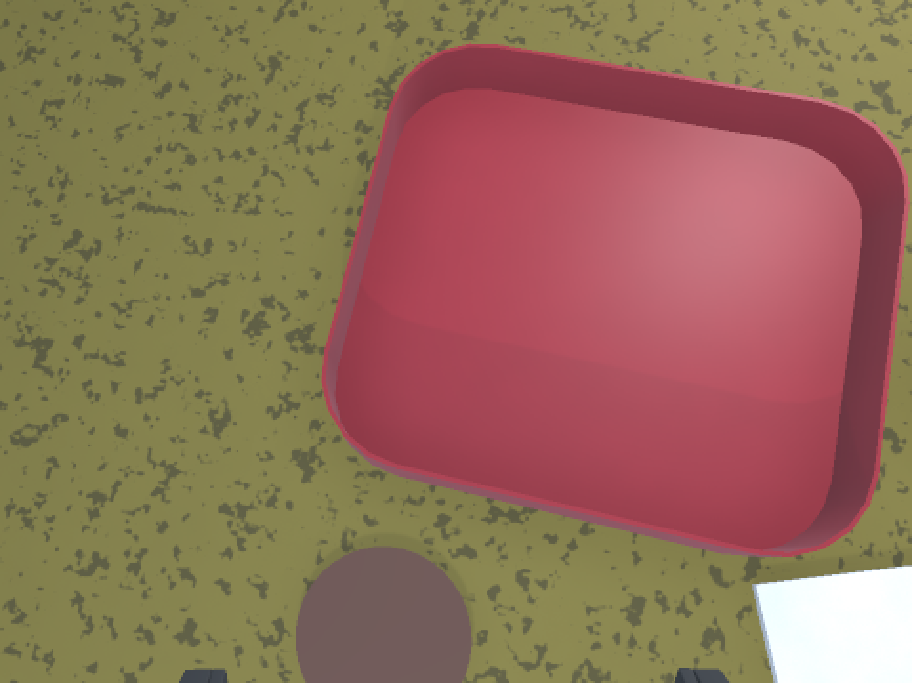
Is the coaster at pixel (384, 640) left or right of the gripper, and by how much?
0.8 cm to the left

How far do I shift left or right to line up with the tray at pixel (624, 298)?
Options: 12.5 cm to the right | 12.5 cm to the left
12.5 cm to the right

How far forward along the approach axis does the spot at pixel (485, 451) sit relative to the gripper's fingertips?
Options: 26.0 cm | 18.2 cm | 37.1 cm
26.0 cm

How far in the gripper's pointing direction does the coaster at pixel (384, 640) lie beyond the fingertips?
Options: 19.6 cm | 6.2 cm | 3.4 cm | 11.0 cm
19.6 cm

